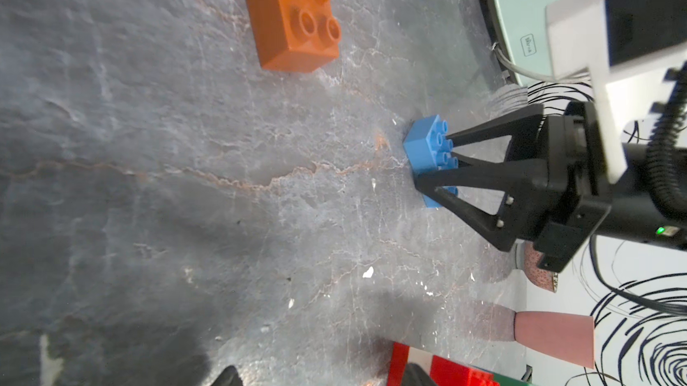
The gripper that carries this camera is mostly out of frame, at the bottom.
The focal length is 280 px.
**How far must the arm move sideways so the gripper is aligned with the blue brick located at [428, 148] (cm)? A rough figure will do. Tell me briefly.**
Around 8 centimeters to the right.

**To reach the orange brick located at [297, 32], how far do I go left or right, up or down, forward or back (cm)? A rough figure will do. Reply in plain English.**
About 1 centimeter to the left, 10 centimeters up and 6 centimeters forward.

**I'm the arm. In my wrist camera, how far is the blue brick located at [428, 148] above or below where I'm pointing (cm)? A rough figure will do. Answer in a sentence.**
That's 4 centimeters up, gripper frame.

**I need the approach-axis distance from the fingertips to the blue brick located at [428, 148]. In cm, please. A rough figure will do. Tell me briefly.**
14 centimeters along the approach axis.

